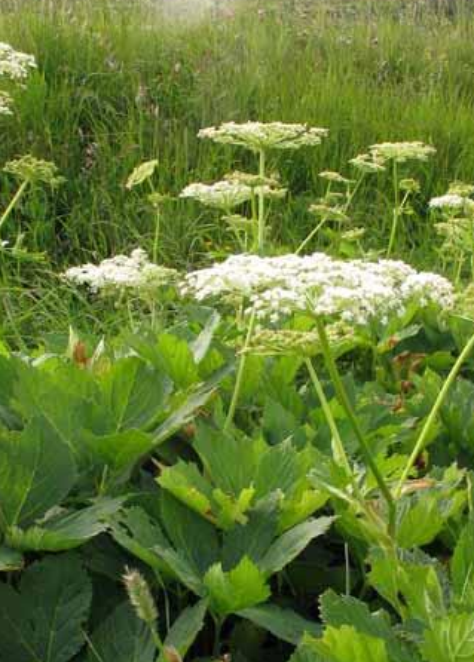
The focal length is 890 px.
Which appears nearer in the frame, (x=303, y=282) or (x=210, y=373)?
(x=303, y=282)

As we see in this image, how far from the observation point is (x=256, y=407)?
6.91ft

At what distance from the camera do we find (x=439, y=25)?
7964mm

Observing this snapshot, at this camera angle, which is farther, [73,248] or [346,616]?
[73,248]

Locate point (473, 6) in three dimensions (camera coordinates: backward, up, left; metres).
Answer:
(-9.46, 3.40, -2.48)

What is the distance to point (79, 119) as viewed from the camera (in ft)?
16.9

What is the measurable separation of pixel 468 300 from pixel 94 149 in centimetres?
350

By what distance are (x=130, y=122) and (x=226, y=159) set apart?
1.90 ft

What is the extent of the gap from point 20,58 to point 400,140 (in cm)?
326

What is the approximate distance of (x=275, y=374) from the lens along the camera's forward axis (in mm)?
2140

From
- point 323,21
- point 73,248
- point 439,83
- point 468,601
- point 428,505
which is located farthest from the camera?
point 323,21

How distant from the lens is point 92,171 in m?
4.68

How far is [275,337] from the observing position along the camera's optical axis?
1.26 m

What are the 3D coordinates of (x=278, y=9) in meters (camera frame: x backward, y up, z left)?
(-7.98, 2.84, -0.37)

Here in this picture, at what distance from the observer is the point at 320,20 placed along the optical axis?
7444mm

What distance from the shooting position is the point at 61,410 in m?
1.61

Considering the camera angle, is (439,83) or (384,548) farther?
(439,83)

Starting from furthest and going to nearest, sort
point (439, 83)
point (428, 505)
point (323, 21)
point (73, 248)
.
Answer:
point (323, 21) > point (439, 83) > point (73, 248) > point (428, 505)

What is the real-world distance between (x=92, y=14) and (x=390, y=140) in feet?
8.87

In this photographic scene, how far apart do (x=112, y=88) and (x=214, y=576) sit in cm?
445

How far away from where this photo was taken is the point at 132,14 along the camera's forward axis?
6.64m

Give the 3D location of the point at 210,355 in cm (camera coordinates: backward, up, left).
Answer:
(-209, -6, 6)

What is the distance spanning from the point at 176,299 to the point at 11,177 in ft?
5.69
